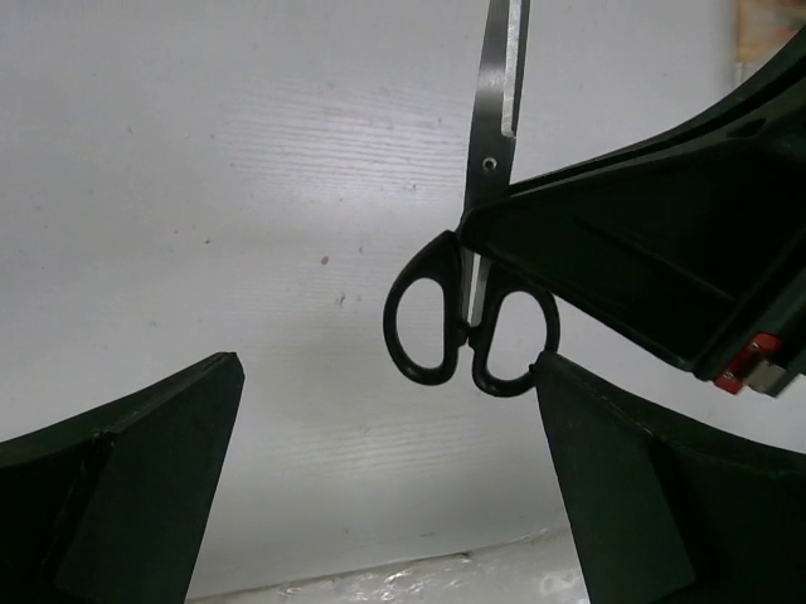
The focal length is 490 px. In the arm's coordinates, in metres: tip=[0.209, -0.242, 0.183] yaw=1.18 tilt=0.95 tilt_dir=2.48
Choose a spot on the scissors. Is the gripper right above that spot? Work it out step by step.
Scissors: pixel (446, 263)
Spot straight below the gripper: (303, 337)
Gap right in the picture ≈ 0.026 m
Gap up in the picture ≈ 0.032 m
Picture right, in the arm's axes = (cos(yaw), sin(yaw)) = (cos(1.18), sin(1.18)) = (0.381, 0.925)
Picture up, in the arm's axes = (-sin(yaw), cos(yaw)) = (-0.925, 0.381)
Move = gap right × picture right + gap up × picture up = 0.026 × (0.381, 0.925) + 0.032 × (-0.925, 0.381) = (-0.020, 0.036) m
New position = tip + move = (0.209, -0.242) + (-0.020, 0.036) = (0.189, -0.206) m
Length of the move = √((-0.020)² + 0.036²) = 0.041 m
Lined up (within 0.02 m)? 0.041 ≥ 0.02, so no
